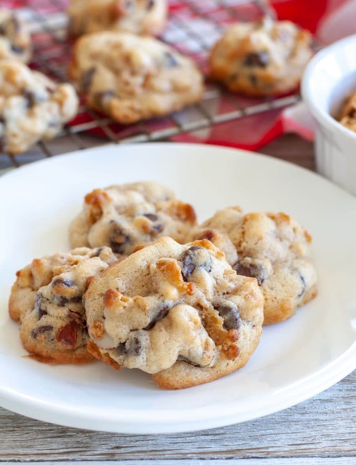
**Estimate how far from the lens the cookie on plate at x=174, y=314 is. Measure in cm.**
27.1 centimetres

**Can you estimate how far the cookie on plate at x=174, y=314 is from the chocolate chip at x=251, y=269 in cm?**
4.6 centimetres

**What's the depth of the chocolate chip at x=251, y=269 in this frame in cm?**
30.7 centimetres

